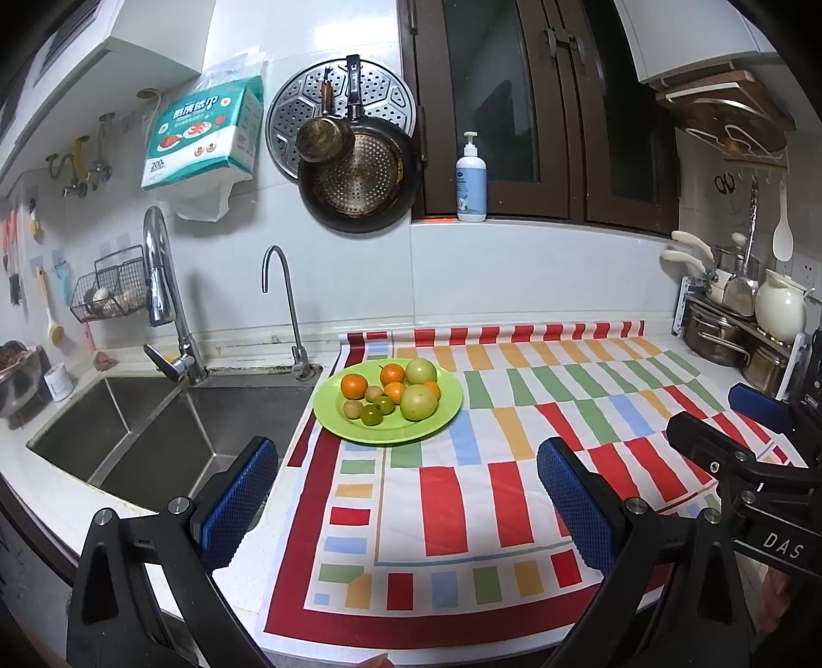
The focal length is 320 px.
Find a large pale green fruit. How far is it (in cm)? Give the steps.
Location: (417, 404)
Endpoints: (401, 410), (433, 394)
Size in pixels = √((433 - 401)² + (410 - 394)²) = 36 px
True size ≈ 4.8 cm
Depth = focal length · true size / size in pixels = 320 · 4.8 / 36 = 42.7 cm
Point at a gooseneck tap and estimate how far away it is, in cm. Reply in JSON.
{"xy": [164, 302], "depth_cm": 35.0}
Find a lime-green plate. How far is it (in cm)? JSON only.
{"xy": [395, 430], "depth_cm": 40.0}
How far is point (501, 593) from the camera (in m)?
0.199
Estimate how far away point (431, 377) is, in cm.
48.0
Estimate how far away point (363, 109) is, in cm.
46.0
